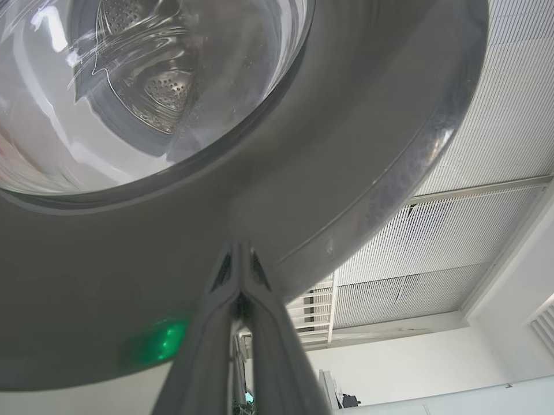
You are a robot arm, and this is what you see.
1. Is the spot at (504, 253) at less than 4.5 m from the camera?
Yes.
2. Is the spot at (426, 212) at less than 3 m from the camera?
Yes.
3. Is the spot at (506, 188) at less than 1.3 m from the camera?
No.
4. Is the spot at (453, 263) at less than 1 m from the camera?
No.
